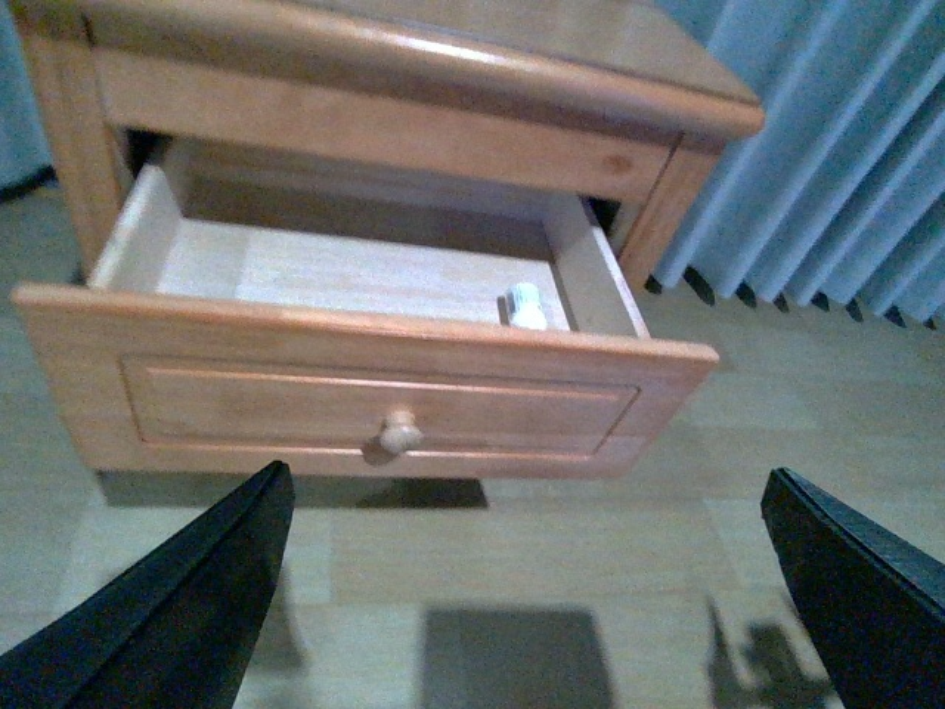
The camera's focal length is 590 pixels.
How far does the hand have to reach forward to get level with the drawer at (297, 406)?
about 17.6 cm
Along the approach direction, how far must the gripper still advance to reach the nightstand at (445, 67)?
about 30.6 cm
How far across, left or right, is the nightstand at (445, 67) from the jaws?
left by 2.4 cm
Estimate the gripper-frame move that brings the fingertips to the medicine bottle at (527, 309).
right by 3.4 cm, down by 11.9 cm and forward by 33.0 cm
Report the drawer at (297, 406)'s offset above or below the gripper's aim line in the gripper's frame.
down by 10.3 cm
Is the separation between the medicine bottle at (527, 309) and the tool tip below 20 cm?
no
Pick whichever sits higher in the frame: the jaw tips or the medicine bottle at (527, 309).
the medicine bottle at (527, 309)
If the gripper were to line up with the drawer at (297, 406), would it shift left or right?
left
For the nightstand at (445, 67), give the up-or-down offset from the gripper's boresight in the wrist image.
up by 4.8 cm
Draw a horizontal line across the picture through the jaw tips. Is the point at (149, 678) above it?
no
